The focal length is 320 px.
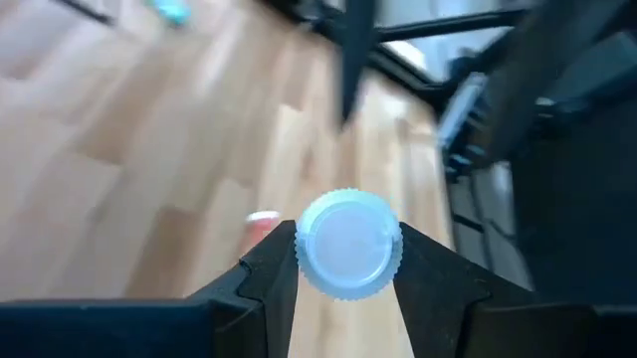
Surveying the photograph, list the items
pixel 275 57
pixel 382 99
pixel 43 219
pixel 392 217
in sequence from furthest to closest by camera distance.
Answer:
pixel 382 99 → pixel 275 57 → pixel 43 219 → pixel 392 217

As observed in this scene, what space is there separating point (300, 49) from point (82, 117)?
1.071 ft

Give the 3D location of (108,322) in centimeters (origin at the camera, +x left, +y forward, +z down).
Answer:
(2.3, 3.4, 1.5)

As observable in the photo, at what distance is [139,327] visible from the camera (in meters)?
0.034

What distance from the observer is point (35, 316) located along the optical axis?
0.034 meters

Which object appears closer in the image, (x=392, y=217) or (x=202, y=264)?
(x=392, y=217)

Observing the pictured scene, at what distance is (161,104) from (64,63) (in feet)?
0.285

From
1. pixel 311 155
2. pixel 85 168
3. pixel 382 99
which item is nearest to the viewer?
pixel 85 168

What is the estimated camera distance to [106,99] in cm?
30.0

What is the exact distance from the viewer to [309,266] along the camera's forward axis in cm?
9.4

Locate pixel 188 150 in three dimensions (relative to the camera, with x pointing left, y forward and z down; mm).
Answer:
(133, 324, -31)

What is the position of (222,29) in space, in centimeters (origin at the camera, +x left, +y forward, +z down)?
(13.2, 43.1, -20.5)

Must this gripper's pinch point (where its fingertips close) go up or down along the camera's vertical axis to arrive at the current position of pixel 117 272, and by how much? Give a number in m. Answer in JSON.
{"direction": "down", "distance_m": 0.051}

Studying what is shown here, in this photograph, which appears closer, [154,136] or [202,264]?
[202,264]

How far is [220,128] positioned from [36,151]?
6.26 inches

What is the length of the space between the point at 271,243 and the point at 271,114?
1.126 feet

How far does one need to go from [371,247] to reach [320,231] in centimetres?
1.5

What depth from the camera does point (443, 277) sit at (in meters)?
0.070

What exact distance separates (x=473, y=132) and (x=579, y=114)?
0.211m

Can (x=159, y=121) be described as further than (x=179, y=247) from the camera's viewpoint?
Yes

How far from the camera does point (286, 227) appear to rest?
3.89 inches

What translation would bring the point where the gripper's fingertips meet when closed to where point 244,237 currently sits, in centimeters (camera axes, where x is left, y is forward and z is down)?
(8.5, 20.6, 3.5)

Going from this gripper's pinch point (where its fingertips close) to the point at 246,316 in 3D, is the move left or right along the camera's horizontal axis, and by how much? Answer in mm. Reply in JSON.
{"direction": "left", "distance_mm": 21}

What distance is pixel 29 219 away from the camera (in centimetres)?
23.0

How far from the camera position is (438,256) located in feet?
0.261

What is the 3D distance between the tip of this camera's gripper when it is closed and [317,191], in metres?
0.284

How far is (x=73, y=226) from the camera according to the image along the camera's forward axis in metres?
0.243
